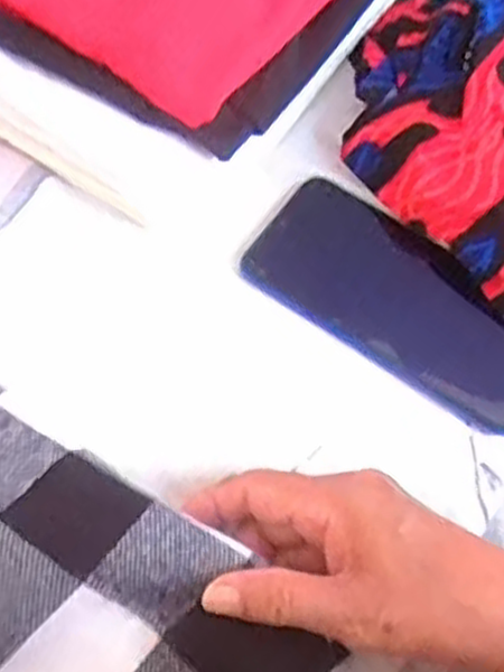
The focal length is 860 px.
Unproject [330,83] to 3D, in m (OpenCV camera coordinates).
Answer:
(0.046, -0.149, 0.531)

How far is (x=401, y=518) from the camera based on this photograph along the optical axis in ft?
1.152

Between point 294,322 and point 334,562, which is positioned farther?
point 294,322

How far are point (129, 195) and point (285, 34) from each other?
0.117m

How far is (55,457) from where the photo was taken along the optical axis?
363 millimetres

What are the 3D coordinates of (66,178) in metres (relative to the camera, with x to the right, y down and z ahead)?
(-0.106, -0.089, 0.490)

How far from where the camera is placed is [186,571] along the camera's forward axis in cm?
35.0

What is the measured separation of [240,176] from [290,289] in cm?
8.4

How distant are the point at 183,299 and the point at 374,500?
0.543 ft

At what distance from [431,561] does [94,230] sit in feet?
0.839

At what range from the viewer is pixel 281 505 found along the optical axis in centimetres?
36.9

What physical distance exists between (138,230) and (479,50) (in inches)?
8.11

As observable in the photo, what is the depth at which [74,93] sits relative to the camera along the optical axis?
46.6cm

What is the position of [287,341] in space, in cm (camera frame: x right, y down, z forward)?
(1.8, 0.3, 45.8)

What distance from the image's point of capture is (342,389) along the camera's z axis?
0.447 metres

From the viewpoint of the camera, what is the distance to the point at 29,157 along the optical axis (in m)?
0.493

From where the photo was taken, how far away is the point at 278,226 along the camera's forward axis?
18.87 inches

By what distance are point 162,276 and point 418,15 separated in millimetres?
223

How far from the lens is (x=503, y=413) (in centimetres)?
43.4

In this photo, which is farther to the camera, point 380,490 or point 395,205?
point 395,205

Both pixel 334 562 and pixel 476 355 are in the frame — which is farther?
pixel 476 355
